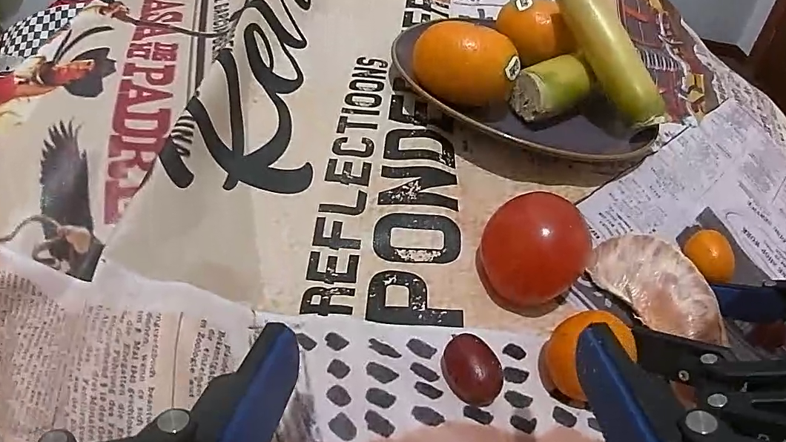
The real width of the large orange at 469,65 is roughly 0.060m.
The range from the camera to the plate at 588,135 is 0.291m.
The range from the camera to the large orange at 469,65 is 0.243m.
